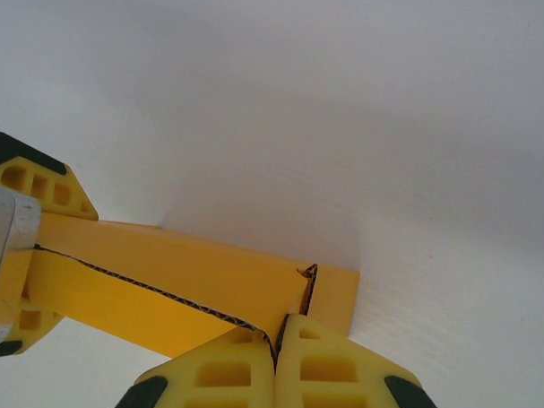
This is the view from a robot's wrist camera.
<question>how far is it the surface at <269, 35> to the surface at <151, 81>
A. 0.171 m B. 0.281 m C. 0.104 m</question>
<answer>C. 0.104 m</answer>
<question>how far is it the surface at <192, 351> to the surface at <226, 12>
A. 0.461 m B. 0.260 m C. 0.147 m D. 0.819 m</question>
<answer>B. 0.260 m</answer>
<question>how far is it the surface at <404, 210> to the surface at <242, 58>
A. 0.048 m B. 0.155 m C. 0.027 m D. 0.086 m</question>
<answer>B. 0.155 m</answer>
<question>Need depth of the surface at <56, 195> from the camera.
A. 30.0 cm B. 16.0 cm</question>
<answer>B. 16.0 cm</answer>
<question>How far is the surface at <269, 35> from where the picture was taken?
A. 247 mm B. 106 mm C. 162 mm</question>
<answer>A. 247 mm</answer>
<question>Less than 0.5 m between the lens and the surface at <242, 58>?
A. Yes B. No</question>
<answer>A. Yes</answer>
